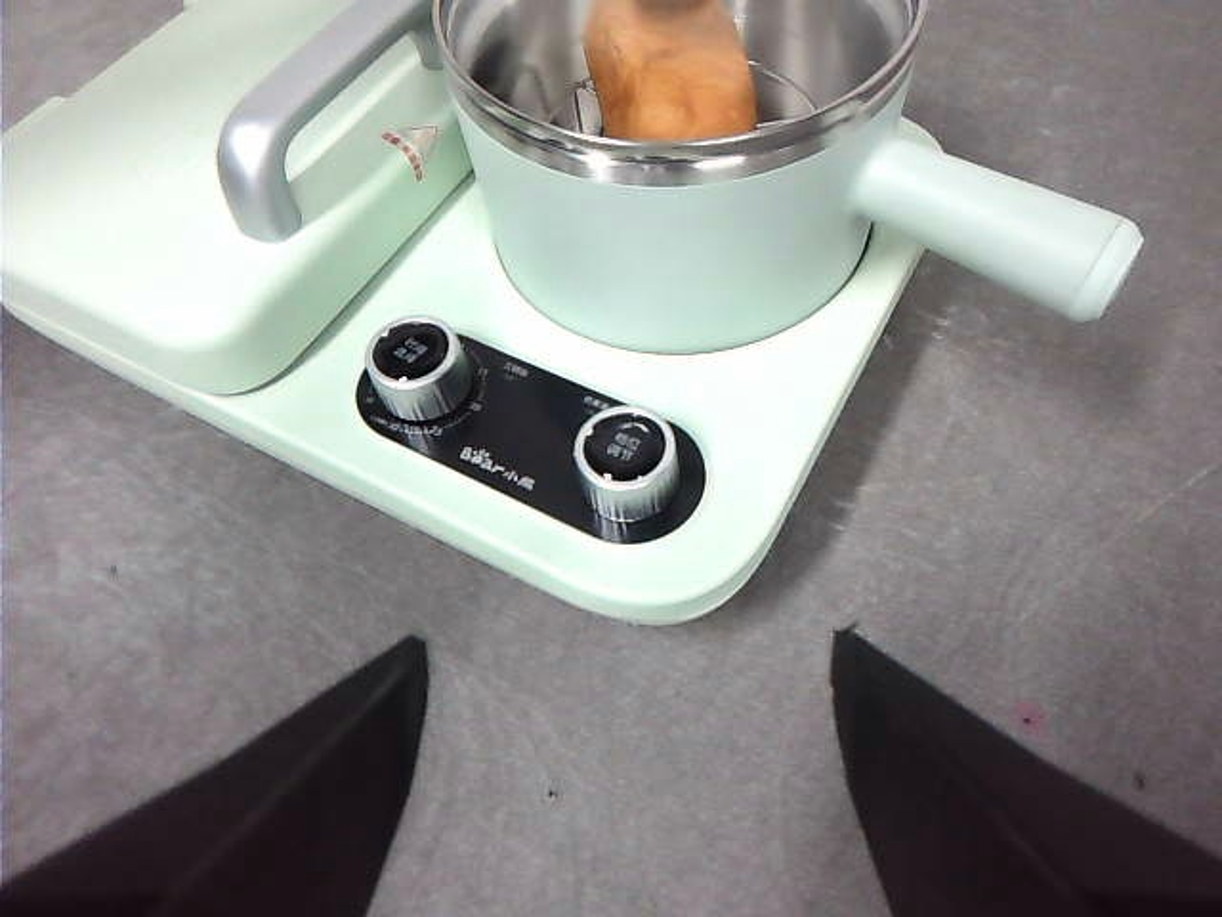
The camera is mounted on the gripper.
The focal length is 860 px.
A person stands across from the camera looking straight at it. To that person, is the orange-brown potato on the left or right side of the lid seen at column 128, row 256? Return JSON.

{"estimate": "left"}

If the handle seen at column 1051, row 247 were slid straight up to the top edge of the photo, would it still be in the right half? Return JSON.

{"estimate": "yes"}

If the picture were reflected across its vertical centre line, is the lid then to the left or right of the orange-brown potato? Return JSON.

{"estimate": "right"}

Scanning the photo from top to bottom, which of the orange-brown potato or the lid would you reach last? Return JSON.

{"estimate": "the lid"}

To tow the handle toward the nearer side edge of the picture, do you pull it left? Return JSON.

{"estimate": "no"}

